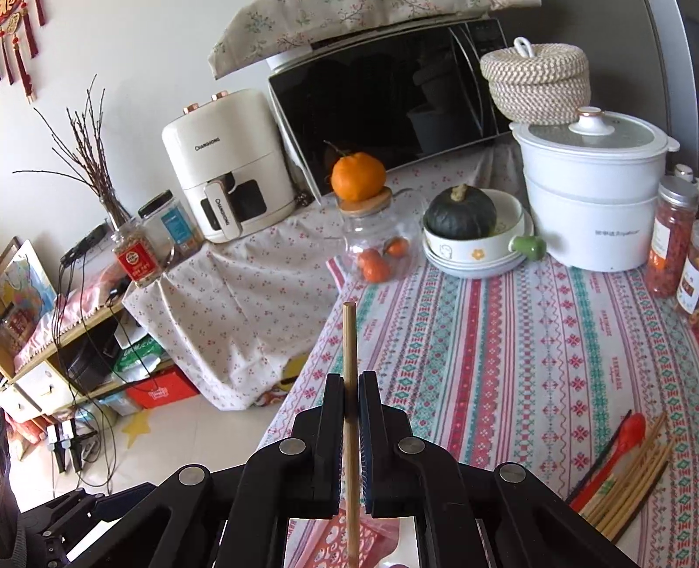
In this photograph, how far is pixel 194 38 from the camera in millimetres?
575

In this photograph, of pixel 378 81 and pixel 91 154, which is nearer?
pixel 378 81

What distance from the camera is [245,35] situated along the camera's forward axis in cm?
35.7

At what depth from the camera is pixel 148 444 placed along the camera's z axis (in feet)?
2.714

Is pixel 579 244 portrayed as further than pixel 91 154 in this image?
No

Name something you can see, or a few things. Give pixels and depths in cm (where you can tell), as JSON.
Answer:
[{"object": "red spoon", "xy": [625, 441]}, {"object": "chopstick", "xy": [350, 337]}, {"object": "pink holder", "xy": [370, 539], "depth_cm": 22.2}]

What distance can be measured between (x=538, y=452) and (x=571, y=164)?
30.9 centimetres

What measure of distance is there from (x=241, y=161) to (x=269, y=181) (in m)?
0.072

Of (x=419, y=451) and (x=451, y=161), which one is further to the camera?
(x=451, y=161)

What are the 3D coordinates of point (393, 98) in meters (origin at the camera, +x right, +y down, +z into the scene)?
(0.076, -0.346, 0.492)

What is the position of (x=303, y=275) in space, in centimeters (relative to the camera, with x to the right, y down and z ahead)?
(-10.3, -4.1, 70.5)

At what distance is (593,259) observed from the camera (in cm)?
33.7

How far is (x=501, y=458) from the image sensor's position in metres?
0.247

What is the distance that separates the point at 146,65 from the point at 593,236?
1.059 meters

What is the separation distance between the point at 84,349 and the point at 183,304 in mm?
463

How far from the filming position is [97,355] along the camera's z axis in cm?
75.5

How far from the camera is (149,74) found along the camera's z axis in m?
0.594

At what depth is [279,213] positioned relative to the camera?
25.48 inches
